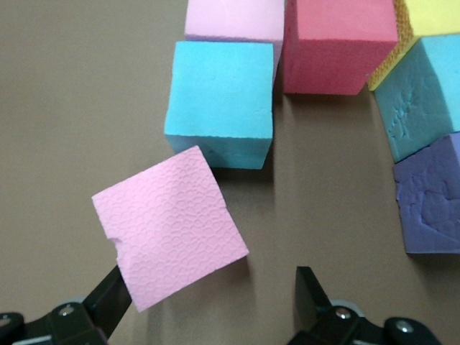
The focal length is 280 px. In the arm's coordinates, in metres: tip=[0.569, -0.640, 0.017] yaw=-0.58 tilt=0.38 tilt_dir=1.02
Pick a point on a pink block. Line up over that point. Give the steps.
Pink block: at (165, 217)
Spot straight below the gripper: (217, 278)
Gap right in the image ≈ -0.019 m
Gap up in the image ≈ 0.031 m
Image right, in the arm's axes = (cos(yaw), sin(yaw)) = (cos(-0.58), sin(-0.58)) = (0.836, -0.548)
Image up, in the arm's axes = (-sin(yaw), cos(yaw)) = (0.548, 0.836)
Move = gap right × image right + gap up × image up = -0.019 × (0.836, -0.548) + 0.031 × (0.548, 0.836) = (0.001, 0.036) m
Goal = tip + move = (0.569, -0.640) + (0.001, 0.036) = (0.570, -0.604) m
Length of the move = √(0.001² + 0.036²) = 0.036 m
Lined up to begin with (within 0.02 m)? 0.036 ≥ 0.02, so no
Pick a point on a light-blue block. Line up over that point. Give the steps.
Light-blue block: at (219, 111)
Spot straight below the gripper: (217, 278)
Gap right in the image ≈ 0.006 m
Gap up in the image ≈ 0.089 m
Image right, in the arm's axes = (cos(yaw), sin(yaw)) = (cos(-0.58), sin(-0.58)) = (0.836, -0.548)
Image up, in the arm's axes = (-sin(yaw), cos(yaw)) = (0.548, 0.836)
Move = gap right × image right + gap up × image up = 0.006 × (0.836, -0.548) + 0.089 × (0.548, 0.836) = (0.054, 0.071) m
Goal = tip + move = (0.569, -0.640) + (0.054, 0.071) = (0.623, -0.569) m
Length of the move = √(0.054² + 0.071²) = 0.089 m
Lined up to begin with (within 0.02 m)? 0.089 ≥ 0.02, so no
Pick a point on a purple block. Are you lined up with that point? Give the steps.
Purple block: at (427, 176)
Spot straight below the gripper: (217, 278)
Gap right in the image ≈ 0.129 m
Gap up in the image ≈ 0.058 m
Image right, in the arm's axes = (cos(yaw), sin(yaw)) = (cos(-0.58), sin(-0.58)) = (0.836, -0.548)
Image up, in the arm's axes = (-sin(yaw), cos(yaw)) = (0.548, 0.836)
Move = gap right × image right + gap up × image up = 0.129 × (0.836, -0.548) + 0.058 × (0.548, 0.836) = (0.140, -0.022) m
Goal = tip + move = (0.569, -0.640) + (0.140, -0.022) = (0.709, -0.662) m
Length of the move = √(0.140² + (-0.022)²) = 0.142 m
Lined up (within 0.02 m)? 0.142 ≥ 0.02, so no
